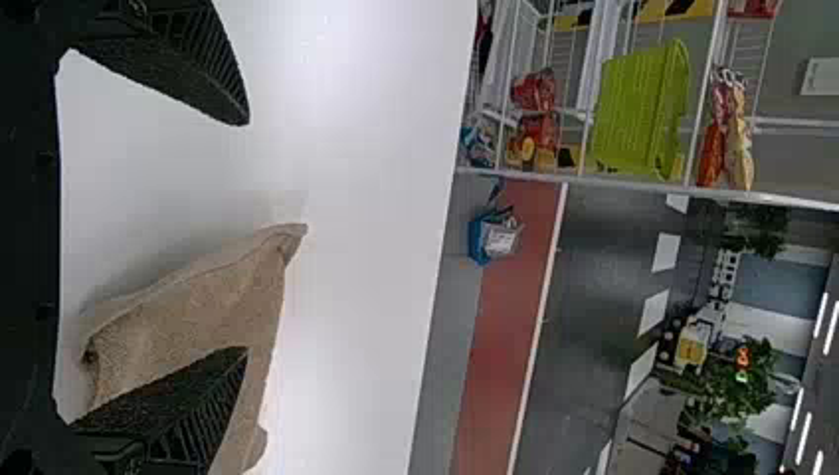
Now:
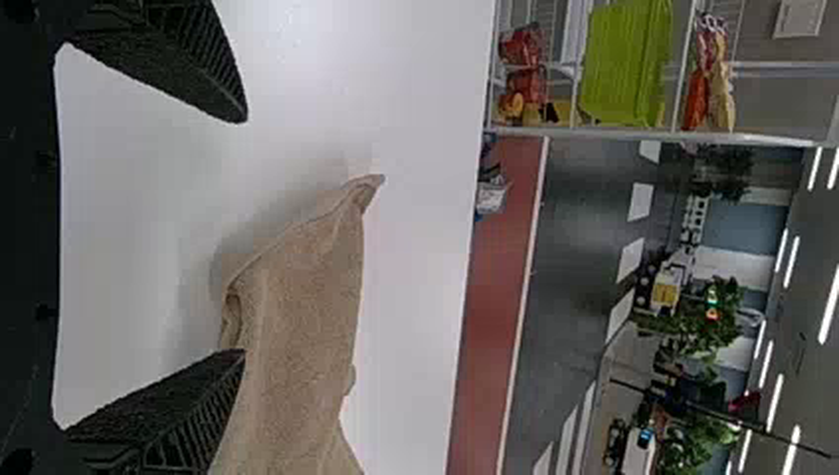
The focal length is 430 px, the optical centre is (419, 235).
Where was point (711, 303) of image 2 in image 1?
[741, 365]
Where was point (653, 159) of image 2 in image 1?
[681, 209]
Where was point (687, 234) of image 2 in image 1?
[717, 289]
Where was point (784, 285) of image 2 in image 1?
[824, 352]
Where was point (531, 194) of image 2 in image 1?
[546, 239]
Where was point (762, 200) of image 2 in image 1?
[800, 259]
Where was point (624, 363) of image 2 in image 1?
[644, 422]
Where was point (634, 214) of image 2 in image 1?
[658, 265]
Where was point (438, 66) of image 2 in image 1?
[393, 107]
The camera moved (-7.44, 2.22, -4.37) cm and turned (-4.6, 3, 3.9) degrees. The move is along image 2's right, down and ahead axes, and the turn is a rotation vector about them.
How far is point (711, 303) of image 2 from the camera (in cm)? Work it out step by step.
In image 1: (741, 365)
Lens distortion: small
Without the rotation = (741, 365) rotated by (4.6, -3, -3.9) degrees = (708, 304)
Parallax in x = 708 − 711 = -3 px, too small to triangulate
Depth by eye ≈ 796.5 cm
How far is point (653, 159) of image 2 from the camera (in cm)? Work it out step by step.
In image 1: (681, 209)
Lens distortion: small
Without the rotation = (681, 209) rotated by (4.6, -3, -3.9) degrees = (650, 159)
Parallax in x = 650 − 653 = -3 px, too small to triangulate
Depth by eye ≈ 698.9 cm
